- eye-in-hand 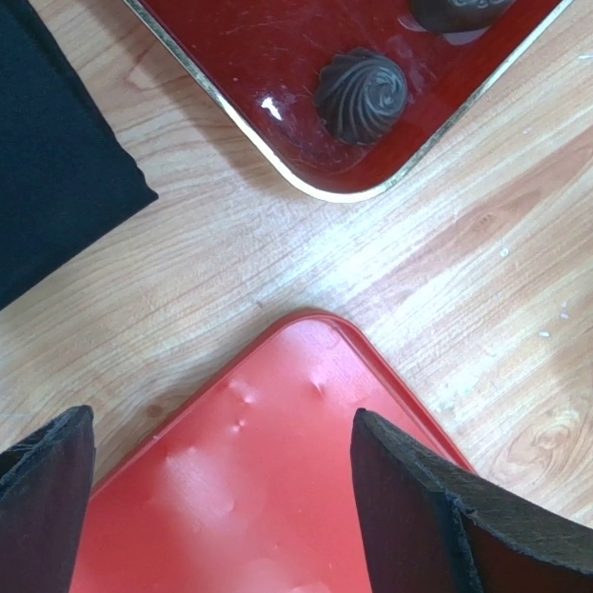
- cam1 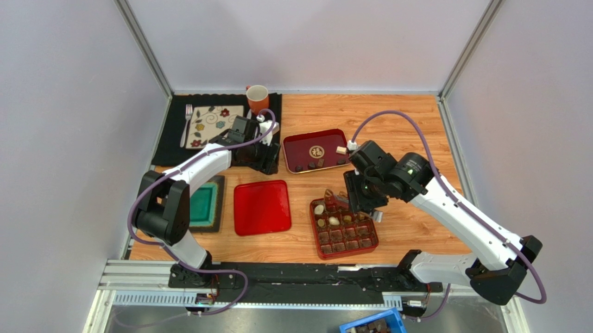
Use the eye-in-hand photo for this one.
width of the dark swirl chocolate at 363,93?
About 29 mm
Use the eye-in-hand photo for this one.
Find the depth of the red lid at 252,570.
About 245 mm
